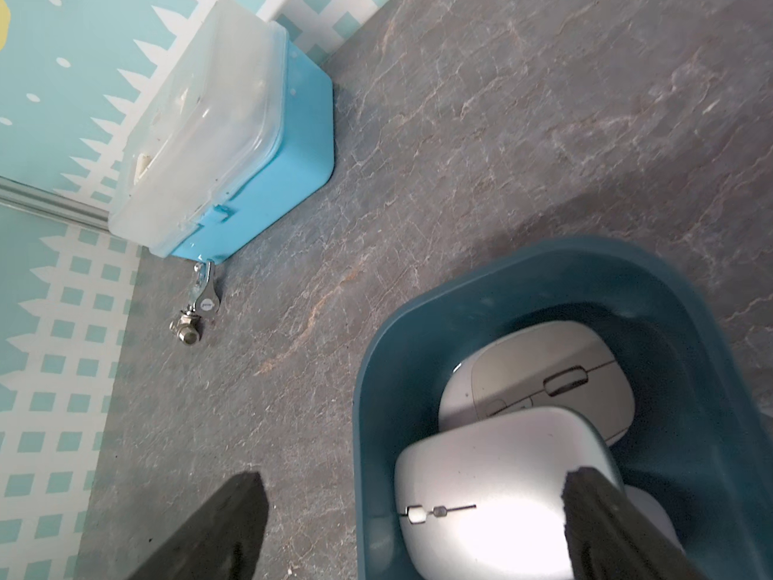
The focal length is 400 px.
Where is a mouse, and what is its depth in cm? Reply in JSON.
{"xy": [549, 364], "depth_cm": 18.3}
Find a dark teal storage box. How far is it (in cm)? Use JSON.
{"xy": [695, 452], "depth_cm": 16.3}
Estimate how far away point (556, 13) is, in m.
0.274
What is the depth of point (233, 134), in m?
0.339
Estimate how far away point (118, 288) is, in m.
0.815
